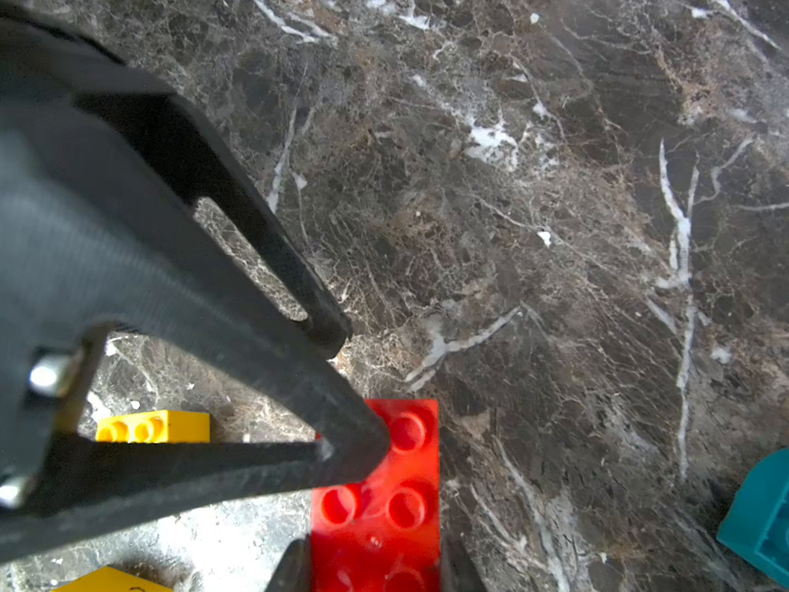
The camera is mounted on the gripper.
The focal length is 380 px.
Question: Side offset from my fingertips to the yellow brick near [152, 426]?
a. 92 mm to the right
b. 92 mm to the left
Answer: b

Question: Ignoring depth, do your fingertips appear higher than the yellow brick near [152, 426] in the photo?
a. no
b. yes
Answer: a

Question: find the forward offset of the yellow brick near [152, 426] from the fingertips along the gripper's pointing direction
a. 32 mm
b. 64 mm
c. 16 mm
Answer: b

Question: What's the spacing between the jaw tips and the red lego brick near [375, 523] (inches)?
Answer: 0.6 in

